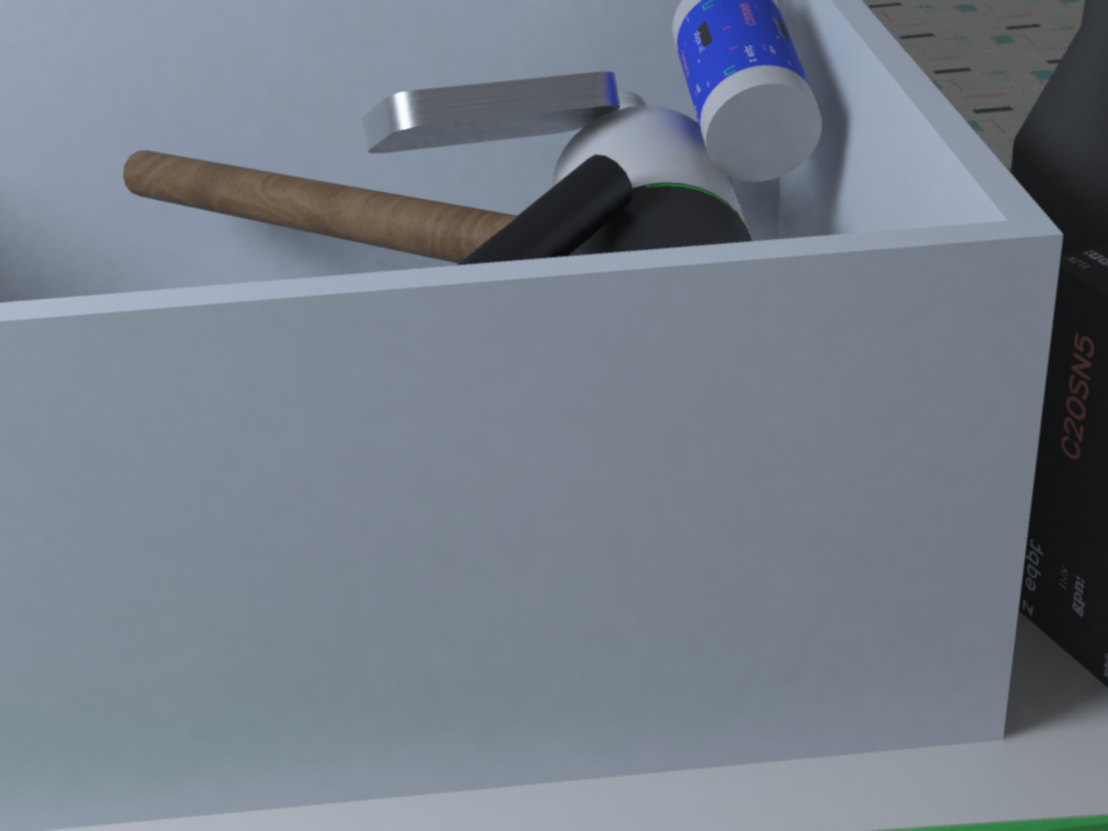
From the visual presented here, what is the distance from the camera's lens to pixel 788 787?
0.621 metres

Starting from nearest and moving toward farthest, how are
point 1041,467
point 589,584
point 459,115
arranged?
point 589,584 < point 1041,467 < point 459,115

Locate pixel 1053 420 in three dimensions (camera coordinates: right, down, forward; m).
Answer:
(0.203, 0.002, 0.648)

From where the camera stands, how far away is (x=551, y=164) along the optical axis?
0.910 meters

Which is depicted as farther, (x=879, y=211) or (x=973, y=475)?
(x=879, y=211)

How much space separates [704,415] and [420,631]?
0.134 meters

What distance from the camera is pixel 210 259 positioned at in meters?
0.924

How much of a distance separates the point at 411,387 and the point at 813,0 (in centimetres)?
37.4

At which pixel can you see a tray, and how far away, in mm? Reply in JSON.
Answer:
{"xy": [488, 112], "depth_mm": 733}

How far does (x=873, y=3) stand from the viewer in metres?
4.460

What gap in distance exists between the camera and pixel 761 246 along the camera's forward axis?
529 millimetres

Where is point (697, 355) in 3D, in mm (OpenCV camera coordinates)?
(48, -20, 538)

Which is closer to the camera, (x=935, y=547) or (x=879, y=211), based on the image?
(x=935, y=547)

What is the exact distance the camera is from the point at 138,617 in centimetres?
57.4

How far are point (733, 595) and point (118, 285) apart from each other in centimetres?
48.5

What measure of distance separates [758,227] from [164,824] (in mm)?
498

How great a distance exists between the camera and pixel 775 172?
755 millimetres

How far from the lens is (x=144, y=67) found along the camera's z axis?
2.835 feet
